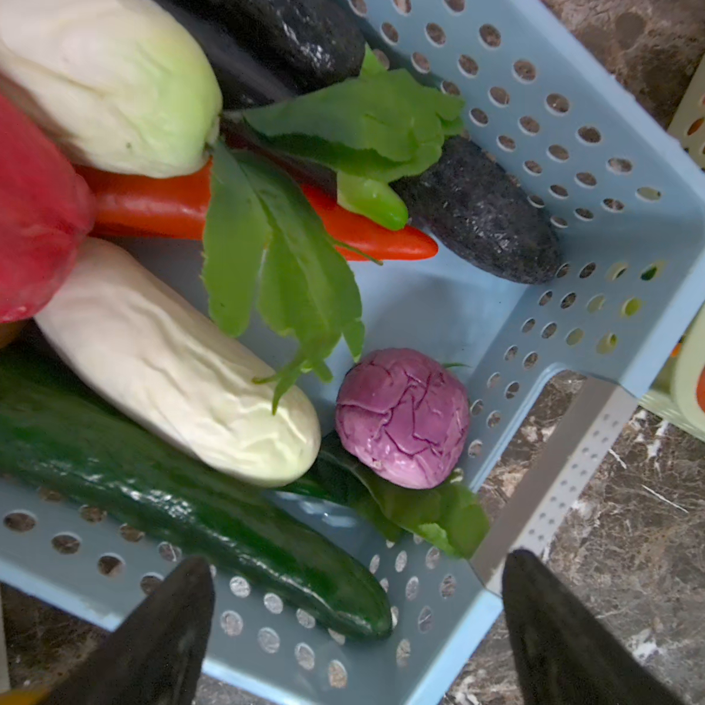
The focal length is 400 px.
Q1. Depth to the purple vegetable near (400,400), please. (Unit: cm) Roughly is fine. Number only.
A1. 16

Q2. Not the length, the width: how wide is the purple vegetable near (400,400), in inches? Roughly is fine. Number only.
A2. 2

